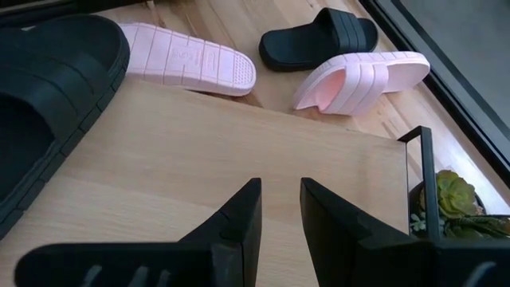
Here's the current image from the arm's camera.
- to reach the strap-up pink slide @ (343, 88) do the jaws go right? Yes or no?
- yes
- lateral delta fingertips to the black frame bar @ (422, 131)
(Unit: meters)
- Estimate: 0.142 meters right.
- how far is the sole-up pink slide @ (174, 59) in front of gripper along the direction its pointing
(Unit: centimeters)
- Approximately 30.2 centimeters.
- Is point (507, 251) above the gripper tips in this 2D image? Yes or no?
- No.
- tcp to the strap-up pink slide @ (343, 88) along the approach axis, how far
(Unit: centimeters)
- Looks like 28.6 centimeters.
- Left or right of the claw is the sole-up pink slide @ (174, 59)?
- Should be left.
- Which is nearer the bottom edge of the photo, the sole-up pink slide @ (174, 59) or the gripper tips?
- The gripper tips are closer to the bottom edge than the sole-up pink slide @ (174, 59).
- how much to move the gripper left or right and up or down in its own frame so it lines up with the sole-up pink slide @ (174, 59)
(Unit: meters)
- Go 0.137 meters left and 0.040 meters up.
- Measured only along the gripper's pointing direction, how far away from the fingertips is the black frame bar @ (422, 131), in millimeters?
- Approximately 133 millimeters.
